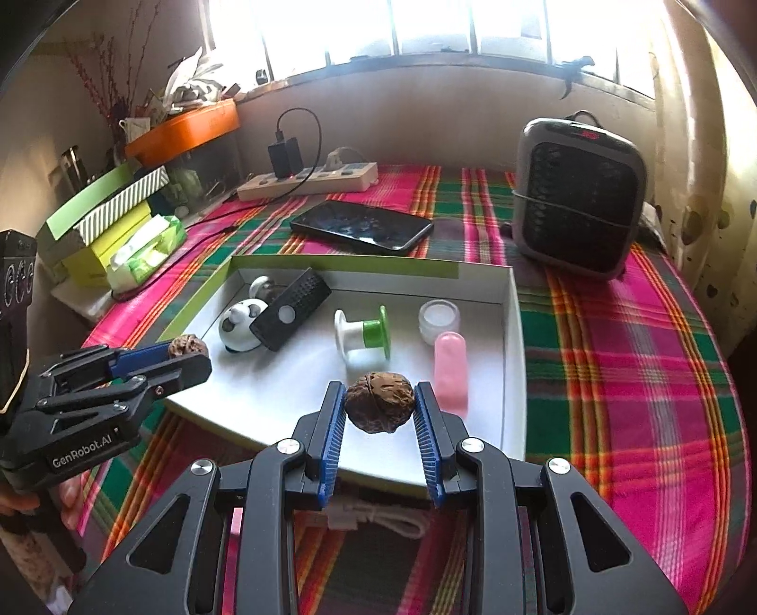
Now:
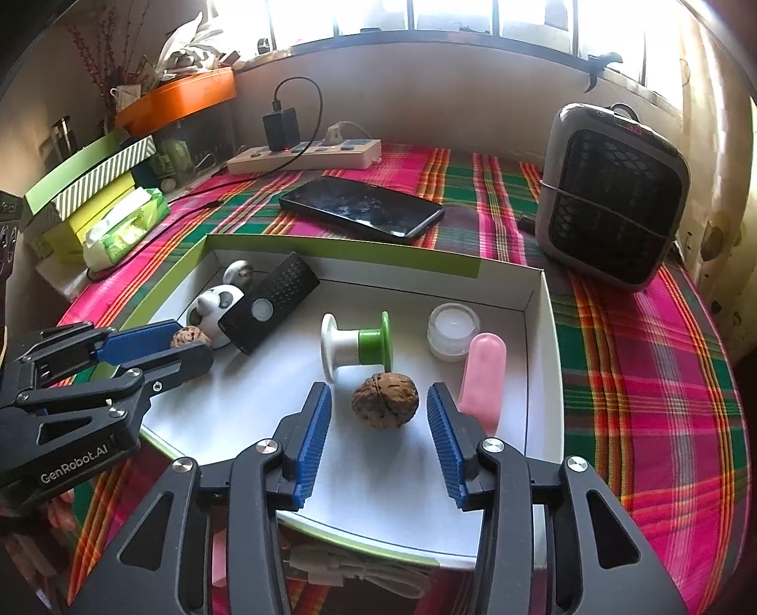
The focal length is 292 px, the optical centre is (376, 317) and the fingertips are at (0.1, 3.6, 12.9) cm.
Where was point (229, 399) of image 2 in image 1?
[261, 388]
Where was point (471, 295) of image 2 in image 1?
[454, 293]
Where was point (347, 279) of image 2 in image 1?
[354, 287]
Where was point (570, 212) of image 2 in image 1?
[540, 216]
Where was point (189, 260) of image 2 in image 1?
[217, 279]
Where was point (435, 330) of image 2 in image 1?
[425, 322]
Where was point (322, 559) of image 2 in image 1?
[338, 501]
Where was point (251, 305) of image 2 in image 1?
[277, 311]
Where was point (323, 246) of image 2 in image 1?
[332, 262]
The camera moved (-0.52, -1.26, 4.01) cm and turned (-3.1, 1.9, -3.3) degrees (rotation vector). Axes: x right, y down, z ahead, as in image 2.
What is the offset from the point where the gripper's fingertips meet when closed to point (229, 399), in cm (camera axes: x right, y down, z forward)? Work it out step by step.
Same point in image 1: (261, 388)
Lens distortion: too large to triangulate
Depth by eye ≈ 14.1 cm
Right of the camera ≈ -8.1 cm
Down from the camera ≈ 4.5 cm
Offset = (right, down, depth) − fingertips = (-8.1, 4.5, 14.1) − (0.1, 3.6, 12.9) = (-8.2, 0.9, 1.2) cm
Between the fingers? no
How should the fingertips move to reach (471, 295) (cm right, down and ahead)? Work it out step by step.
Same point in image 1: (454, 293)
Lens distortion: small
Without the rotation = (454, 293) rotated by (3.1, -1.9, 3.3) degrees = (446, 282)
Parallax in x = 446 − 471 = -25 px
Pixels from centre = 446 − 376 = 70 px
Depth = (focal length × move right − pixels from centre × move ahead) / parallax = (292 × (-0.52) − 70 × 4.01) / (-25) = (-151.84 − 280.7) / (-25) = -432.54 / (-25) = 17.3 cm
Right of the camera ≈ 5.8 cm
Down from the camera ≈ -1.3 cm
Offset = (right, down, depth) − fingertips = (5.8, -1.3, 17.3) − (0.1, 3.6, 12.9) = (5.7, -4.9, 4.4) cm
Between the fingers? no
